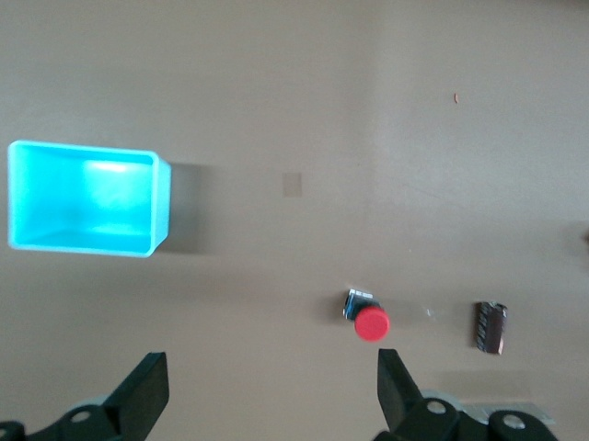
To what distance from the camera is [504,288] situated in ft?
1.576

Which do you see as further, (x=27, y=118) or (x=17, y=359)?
(x=17, y=359)

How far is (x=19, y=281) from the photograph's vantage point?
0.445 metres

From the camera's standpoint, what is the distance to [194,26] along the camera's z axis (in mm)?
420

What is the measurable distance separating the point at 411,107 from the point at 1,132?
49.8 centimetres

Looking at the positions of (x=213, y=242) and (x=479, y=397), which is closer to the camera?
(x=213, y=242)

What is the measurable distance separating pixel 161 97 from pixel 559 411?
2.259 feet

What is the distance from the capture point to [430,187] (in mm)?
458

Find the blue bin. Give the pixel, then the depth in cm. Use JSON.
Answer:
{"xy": [87, 197], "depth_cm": 43.8}

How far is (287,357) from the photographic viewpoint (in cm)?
47.5

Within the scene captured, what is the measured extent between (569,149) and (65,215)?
0.648 meters

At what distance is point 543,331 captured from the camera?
0.492 m

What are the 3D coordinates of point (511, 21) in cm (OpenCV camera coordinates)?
(26.4, -25.1, 43.7)

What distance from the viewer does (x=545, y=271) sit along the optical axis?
48.1 cm

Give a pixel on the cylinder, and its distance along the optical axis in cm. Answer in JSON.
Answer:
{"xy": [490, 327], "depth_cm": 46.2}

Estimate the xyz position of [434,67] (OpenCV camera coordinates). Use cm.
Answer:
(17.0, -19.5, 43.9)

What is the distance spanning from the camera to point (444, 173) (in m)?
0.456

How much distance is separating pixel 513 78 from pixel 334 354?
42.4 centimetres

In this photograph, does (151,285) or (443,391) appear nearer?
(151,285)
